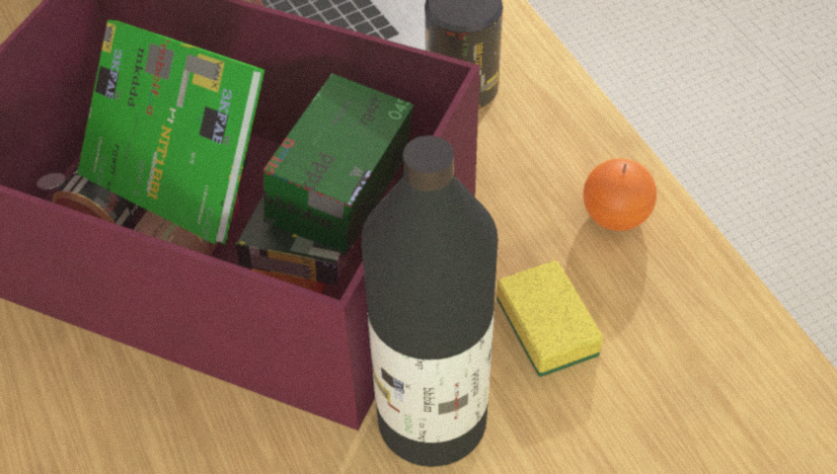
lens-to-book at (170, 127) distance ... 0.890m
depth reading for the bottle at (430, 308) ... 0.710m
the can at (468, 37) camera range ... 1.040m
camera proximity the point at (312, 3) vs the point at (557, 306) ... The point at (557, 306)
